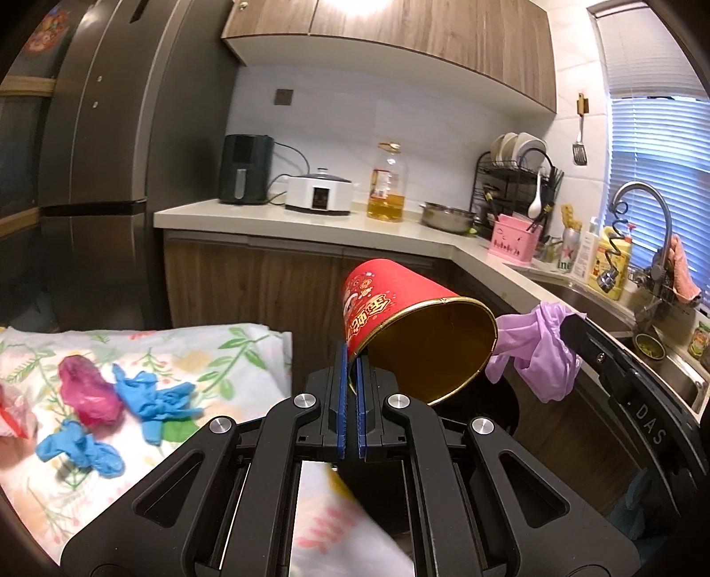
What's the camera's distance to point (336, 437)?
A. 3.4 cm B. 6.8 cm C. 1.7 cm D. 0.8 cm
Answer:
B. 6.8 cm
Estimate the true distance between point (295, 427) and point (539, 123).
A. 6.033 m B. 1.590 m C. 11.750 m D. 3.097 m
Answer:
B. 1.590 m
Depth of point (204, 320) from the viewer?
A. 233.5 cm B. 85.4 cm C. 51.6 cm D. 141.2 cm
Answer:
B. 85.4 cm
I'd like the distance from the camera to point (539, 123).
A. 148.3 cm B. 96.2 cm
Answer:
B. 96.2 cm
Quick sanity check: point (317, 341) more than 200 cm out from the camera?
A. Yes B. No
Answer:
B. No
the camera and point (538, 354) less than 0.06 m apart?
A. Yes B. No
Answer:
B. No
